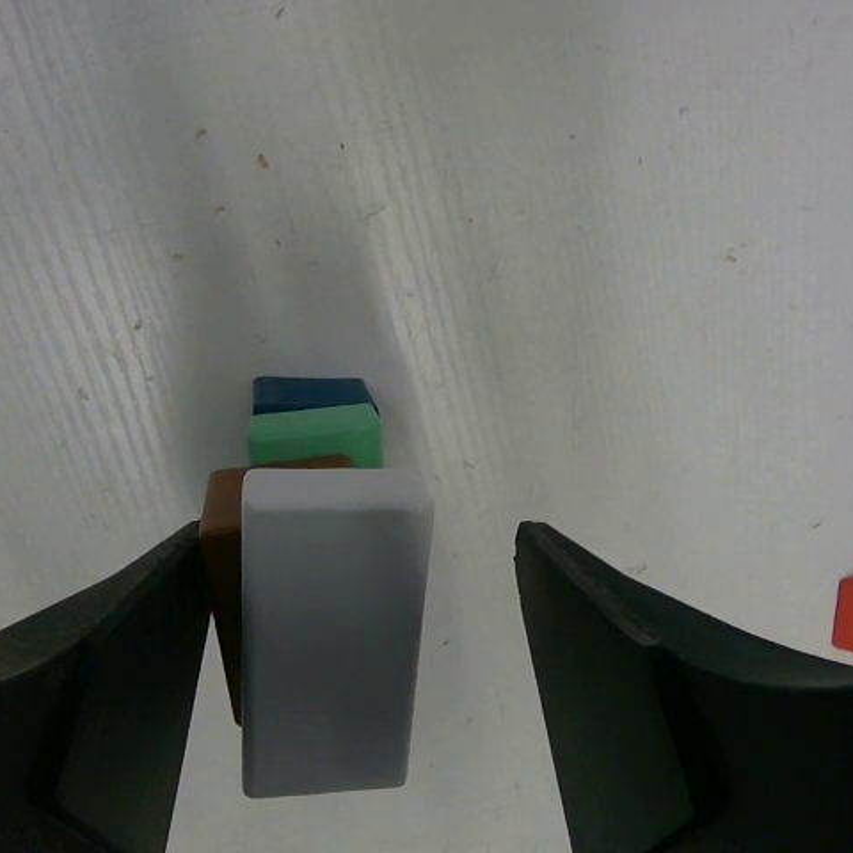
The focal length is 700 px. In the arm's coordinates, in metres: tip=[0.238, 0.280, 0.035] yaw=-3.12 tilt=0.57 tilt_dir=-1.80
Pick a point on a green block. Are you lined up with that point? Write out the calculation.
Green block: pixel (283, 436)
Going straight down, the gripper lands at: (371, 521)
Error right in the image ≈ -0.018 m
Error up in the image ≈ 0.015 m
Image right, in the arm's axes = (cos(yaw), sin(yaw)) = (cos(-3.12), sin(-3.12)) = (-1.000, -0.022)
Image up, in the arm's axes = (-sin(yaw), cos(yaw)) = (0.022, -1.000)
Move = error right × image right + error up × image up = -0.018 × (-1.000, -0.022) + 0.015 × (0.022, -1.000) = (0.018, -0.015) m
Target = tip + move = (0.238, 0.280) + (0.018, -0.015) = (0.256, 0.265) m
Length of the move = √(0.018² + (-0.015)²) = 0.023 m
Lined up (within 0.02 m)? 0.023 ≥ 0.02, so no
